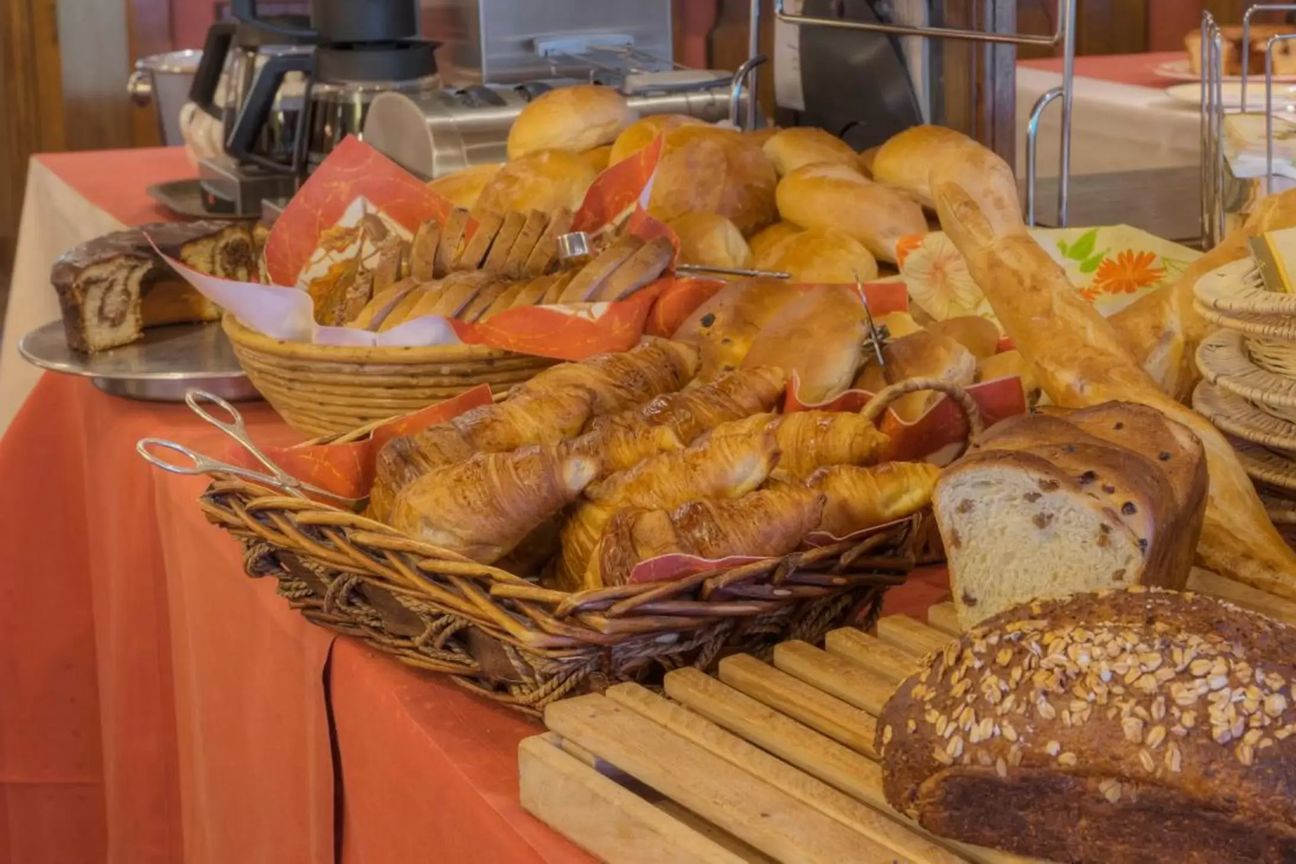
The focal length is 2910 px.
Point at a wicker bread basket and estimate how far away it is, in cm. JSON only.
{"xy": [546, 621], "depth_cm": 157.4}
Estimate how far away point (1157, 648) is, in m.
1.430
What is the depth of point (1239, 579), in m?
1.721
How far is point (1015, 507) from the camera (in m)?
1.581
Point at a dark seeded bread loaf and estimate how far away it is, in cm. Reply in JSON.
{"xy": [1165, 743], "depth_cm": 139.5}
